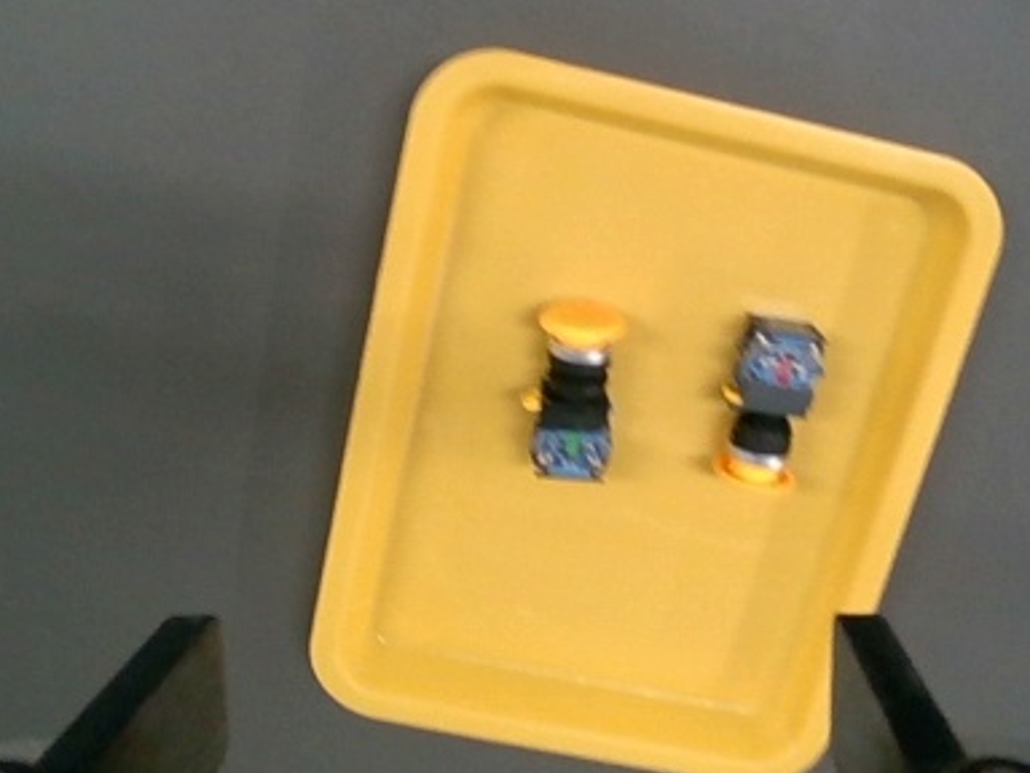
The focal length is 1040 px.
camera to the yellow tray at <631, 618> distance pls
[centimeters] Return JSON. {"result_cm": 53.4}
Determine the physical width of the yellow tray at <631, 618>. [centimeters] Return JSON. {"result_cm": 26.4}
